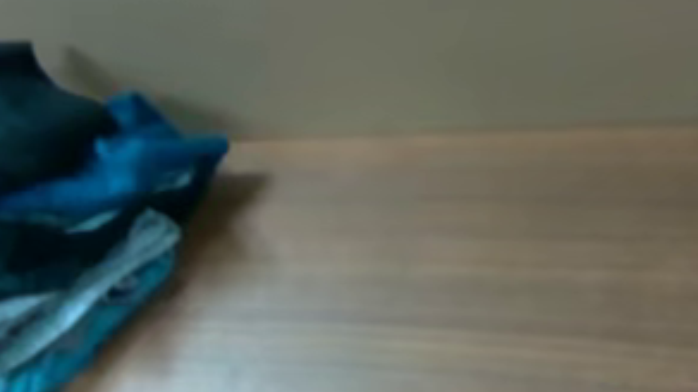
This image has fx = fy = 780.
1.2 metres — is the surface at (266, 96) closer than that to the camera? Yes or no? yes
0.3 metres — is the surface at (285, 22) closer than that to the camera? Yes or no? no
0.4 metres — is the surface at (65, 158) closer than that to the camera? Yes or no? no
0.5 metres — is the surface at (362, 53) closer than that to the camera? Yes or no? no
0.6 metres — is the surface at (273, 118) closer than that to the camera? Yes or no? no
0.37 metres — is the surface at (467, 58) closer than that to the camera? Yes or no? no
